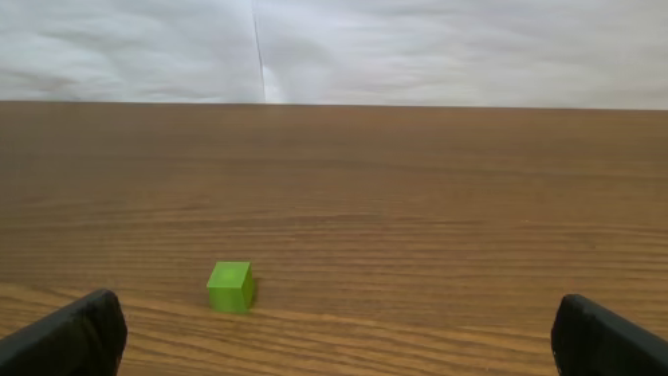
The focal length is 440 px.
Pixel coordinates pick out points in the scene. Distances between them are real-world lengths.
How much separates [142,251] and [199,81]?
14.01 inches

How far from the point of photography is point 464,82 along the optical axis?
0.606 metres

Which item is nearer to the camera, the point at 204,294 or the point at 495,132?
the point at 204,294

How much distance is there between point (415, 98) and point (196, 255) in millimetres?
389

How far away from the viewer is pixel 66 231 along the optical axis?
428 millimetres

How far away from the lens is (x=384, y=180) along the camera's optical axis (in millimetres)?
477

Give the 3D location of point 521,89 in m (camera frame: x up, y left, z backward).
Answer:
(0.136, -0.257, -0.599)

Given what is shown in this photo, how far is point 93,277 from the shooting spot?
37.1 cm

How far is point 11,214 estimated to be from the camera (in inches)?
18.07

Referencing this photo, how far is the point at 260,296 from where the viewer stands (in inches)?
13.55

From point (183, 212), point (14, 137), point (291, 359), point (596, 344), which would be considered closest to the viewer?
point (596, 344)

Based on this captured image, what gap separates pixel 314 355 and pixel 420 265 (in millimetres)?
119

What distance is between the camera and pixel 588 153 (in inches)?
19.65

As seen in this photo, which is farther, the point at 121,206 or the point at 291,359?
the point at 121,206

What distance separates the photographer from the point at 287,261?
377 millimetres

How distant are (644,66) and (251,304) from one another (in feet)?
1.864

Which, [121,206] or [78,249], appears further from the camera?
[121,206]

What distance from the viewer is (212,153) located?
0.548m

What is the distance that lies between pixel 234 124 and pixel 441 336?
427 mm

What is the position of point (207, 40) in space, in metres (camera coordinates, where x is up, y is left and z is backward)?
(0.213, 0.184, -0.634)

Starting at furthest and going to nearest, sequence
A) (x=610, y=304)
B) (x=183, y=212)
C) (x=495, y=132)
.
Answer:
(x=495, y=132)
(x=183, y=212)
(x=610, y=304)

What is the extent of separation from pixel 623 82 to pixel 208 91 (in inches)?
23.10

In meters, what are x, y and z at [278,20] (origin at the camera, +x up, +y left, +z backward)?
(0.230, 0.076, -0.600)
